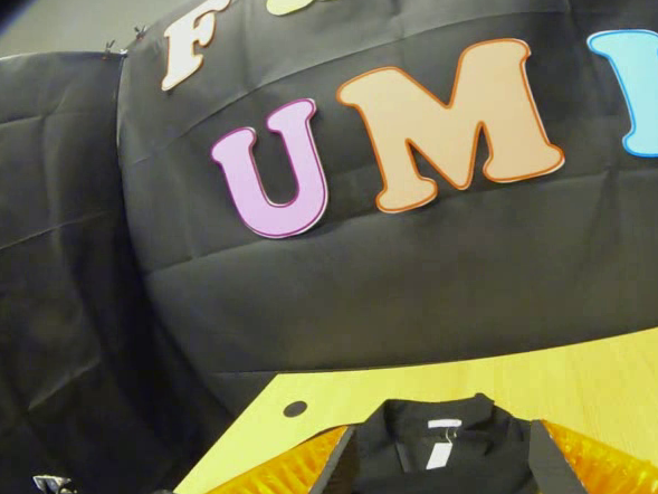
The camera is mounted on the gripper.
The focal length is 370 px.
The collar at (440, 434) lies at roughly 43.0 centimetres from the camera.
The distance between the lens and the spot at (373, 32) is 61.6 centimetres.
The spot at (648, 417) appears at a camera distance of 28.1 centimetres.
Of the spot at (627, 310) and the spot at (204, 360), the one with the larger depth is the spot at (204, 360).
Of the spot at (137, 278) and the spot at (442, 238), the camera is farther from the spot at (137, 278).
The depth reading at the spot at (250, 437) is 57.7 centimetres.
